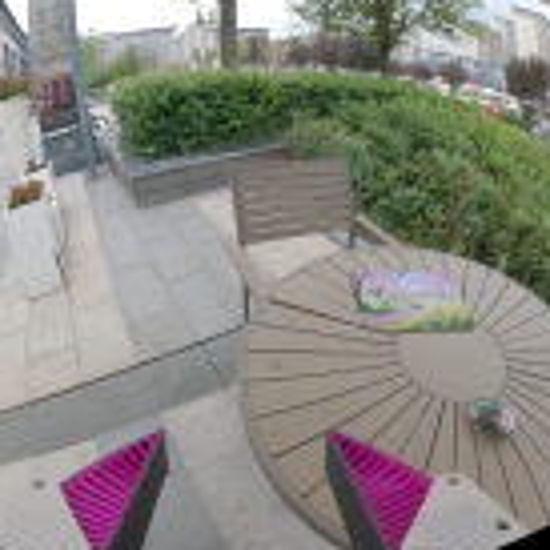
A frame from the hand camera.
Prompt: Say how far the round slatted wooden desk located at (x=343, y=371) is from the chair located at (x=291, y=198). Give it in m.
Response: Looks like 0.90 m.

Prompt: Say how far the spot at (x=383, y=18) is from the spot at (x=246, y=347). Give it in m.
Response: Looks like 6.88 m.

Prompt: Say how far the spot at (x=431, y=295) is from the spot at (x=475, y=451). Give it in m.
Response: Looks like 0.42 m.

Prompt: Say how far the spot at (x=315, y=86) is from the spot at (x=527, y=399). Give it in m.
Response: Looks like 4.16 m.

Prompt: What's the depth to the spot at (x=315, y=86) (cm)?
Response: The camera is 382 cm from the spot at (x=315, y=86).

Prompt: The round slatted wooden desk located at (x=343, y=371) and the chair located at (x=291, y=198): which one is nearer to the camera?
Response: Pretty sure it's the round slatted wooden desk.

